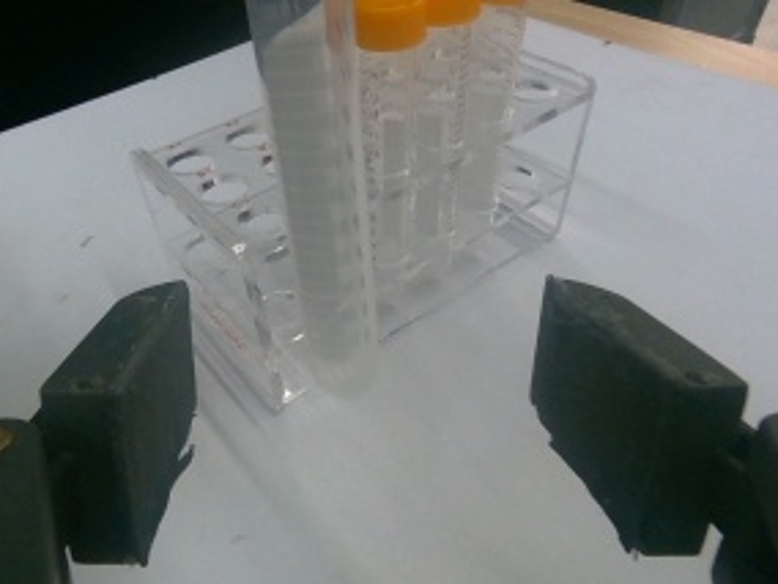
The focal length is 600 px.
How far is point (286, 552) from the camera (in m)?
0.18
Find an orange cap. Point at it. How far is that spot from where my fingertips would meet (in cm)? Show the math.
Where the fingertips would meet: pixel (369, 363), depth ≈ 11.2 cm
Orange cap: pixel (401, 37), depth ≈ 15.7 cm
Ahead = object depth - fingertip depth = 15.7 - 11.2 = 4.5 cm
Right of the fingertips ≈ 1.2 cm
Down from the fingertips ≈ -8.4 cm
Total distance = √(ahead² + right² + down²) = √(4.5² + 1.2² + (-8.4)²) = 9.6 cm
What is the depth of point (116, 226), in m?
0.30
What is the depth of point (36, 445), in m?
0.07
